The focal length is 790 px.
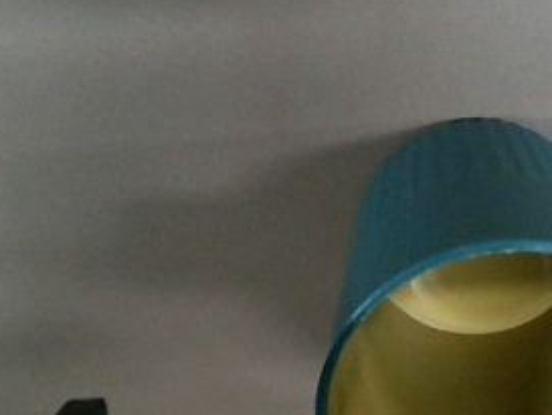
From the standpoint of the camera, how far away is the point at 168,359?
0.287 meters

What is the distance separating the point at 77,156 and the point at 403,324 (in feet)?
0.387

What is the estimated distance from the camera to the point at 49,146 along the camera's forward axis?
26.3cm

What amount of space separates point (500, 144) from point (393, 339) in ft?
0.239

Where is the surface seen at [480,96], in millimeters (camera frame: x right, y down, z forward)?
(63, -34, 233)

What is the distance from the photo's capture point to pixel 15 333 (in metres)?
0.293

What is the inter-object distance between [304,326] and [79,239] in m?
0.080

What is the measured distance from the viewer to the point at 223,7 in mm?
236

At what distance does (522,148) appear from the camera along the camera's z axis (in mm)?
211

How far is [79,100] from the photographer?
0.837ft

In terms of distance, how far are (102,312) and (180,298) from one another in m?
0.028

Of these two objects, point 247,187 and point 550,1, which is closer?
point 550,1

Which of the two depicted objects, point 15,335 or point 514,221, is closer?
point 514,221

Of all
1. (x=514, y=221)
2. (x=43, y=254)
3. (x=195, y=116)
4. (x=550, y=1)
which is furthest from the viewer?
(x=43, y=254)

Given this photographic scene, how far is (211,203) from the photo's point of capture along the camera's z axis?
0.262 meters

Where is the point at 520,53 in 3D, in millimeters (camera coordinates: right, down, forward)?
(73, -46, 226)

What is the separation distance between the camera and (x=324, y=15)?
0.759 feet

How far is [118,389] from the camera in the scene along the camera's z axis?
295 mm

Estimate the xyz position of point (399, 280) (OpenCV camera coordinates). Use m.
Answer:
(0.024, 0.014, 0.154)

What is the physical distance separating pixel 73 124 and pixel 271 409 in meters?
0.120

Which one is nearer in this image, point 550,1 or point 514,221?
point 514,221

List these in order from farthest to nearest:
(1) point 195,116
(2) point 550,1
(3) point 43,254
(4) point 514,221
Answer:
(3) point 43,254 → (1) point 195,116 → (2) point 550,1 → (4) point 514,221
